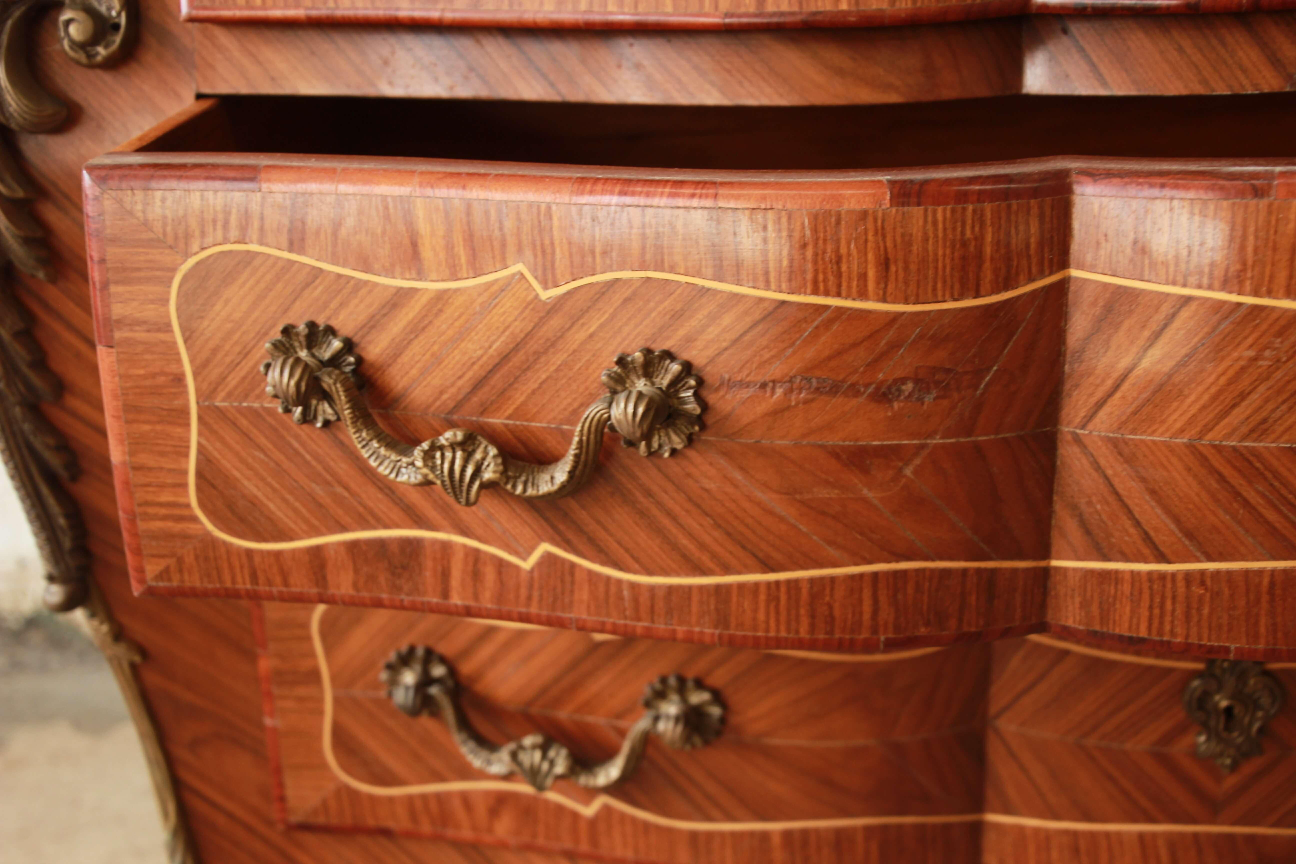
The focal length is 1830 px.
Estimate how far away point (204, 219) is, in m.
0.63
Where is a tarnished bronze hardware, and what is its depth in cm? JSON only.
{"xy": [463, 454], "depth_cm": 62.4}
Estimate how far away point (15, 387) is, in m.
0.80
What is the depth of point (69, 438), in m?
0.81
